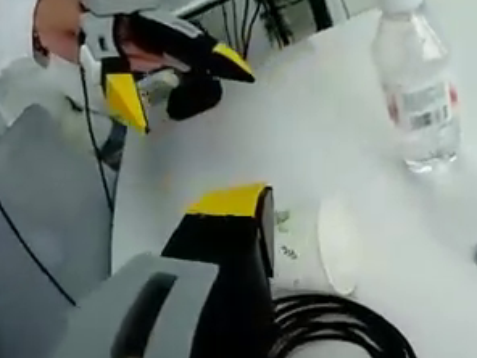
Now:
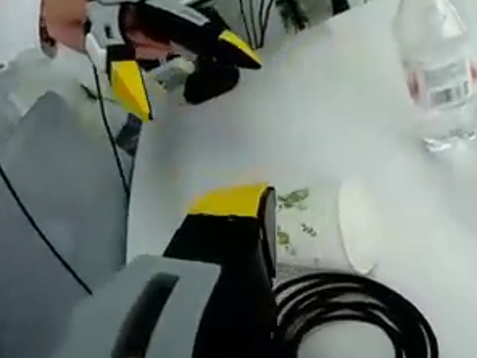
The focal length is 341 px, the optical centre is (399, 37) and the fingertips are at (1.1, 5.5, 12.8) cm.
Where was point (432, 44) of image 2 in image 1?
[411, 67]
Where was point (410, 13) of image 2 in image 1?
[389, 37]
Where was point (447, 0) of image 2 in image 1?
[426, 24]
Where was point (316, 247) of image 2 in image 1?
[296, 269]
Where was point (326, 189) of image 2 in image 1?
[306, 211]
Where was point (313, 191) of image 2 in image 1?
[293, 213]
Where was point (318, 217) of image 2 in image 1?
[299, 240]
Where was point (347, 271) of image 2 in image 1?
[327, 292]
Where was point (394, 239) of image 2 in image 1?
[374, 260]
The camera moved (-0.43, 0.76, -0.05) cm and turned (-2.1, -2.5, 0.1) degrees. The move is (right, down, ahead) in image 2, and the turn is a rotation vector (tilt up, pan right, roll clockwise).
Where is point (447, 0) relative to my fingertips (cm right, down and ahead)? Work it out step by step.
Same point in image 1: (426, 24)
Lens distortion: small
Corrected for the turn = (426, 24) rotated by (2.1, 2.5, -0.1) degrees = (441, 11)
Shift in y = 11 - 0 = 11 px
Pixels from centre = 11 - 37 = -26 px
Depth = (focal length * move down - pixels from centre * move ahead) / shift = (341 * 0.76 - (-26) * (-0.05)) / 11 = (259.16 - 1.3) / 11 = 257.86 / 11 = 23.4 cm
Right of the camera = (x - centre x) * depth / focal length = (447 - 399) * 23.4 / 341 = 3.3 cm
Down from the camera = (y - centre y) * depth / focal length = (0 - 37) * 23.4 / 341 = -2.5 cm
Offset = (right, down, depth) - fingertips = (3.3, -2.5, 23.4) - (1.1, 5.5, 12.8) = (2.2, -8.0, 10.6) cm
Is that point where the fingertips would close? no
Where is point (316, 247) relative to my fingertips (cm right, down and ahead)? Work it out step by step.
Same point in image 1: (296, 269)
Lens distortion: too large to triangulate
Estimated depth: about 17.6 cm
Right of the camera: about -5.1 cm
Down from the camera: about 12.9 cm
Offset = (right, down, depth) - fingertips = (-5.1, 12.9, 17.6) - (1.1, 5.5, 12.8) = (-6.2, 7.4, 4.8) cm
Is that point where the fingertips would close? no
